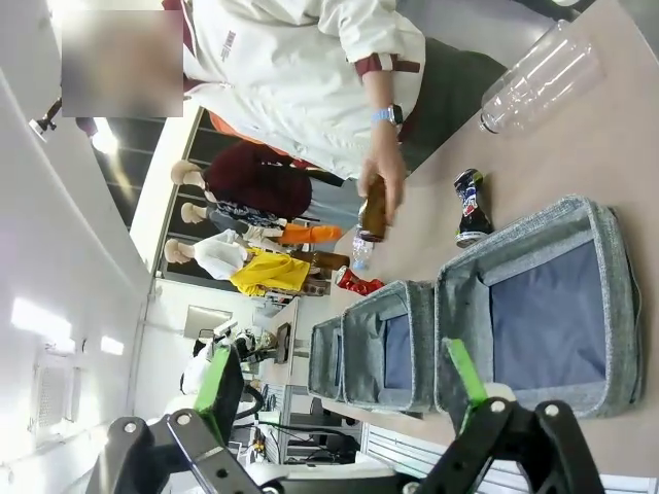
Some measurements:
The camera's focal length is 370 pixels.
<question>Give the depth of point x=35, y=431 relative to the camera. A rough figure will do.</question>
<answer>6 ft</answer>
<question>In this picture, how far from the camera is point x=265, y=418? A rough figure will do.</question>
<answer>8 ft</answer>
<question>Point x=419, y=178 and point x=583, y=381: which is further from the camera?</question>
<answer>Point x=419, y=178</answer>
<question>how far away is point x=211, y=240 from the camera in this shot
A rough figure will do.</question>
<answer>8 ft</answer>
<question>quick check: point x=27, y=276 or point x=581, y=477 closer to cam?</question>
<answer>Point x=581, y=477</answer>
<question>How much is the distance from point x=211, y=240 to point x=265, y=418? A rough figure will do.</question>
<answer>4 ft</answer>
